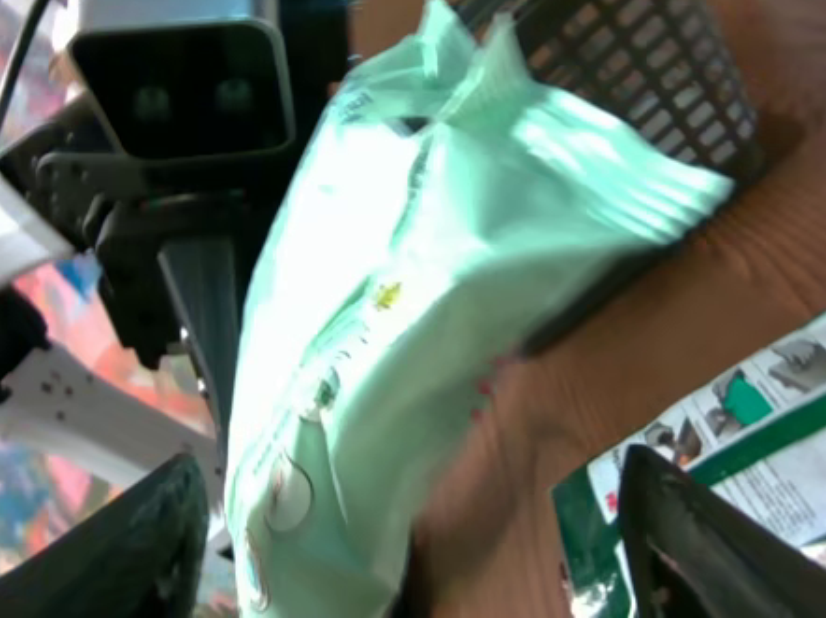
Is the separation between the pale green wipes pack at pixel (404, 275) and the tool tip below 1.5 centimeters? no
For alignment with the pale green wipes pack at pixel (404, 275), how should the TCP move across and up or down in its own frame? 0.1 centimeters to the right and 3.6 centimeters up
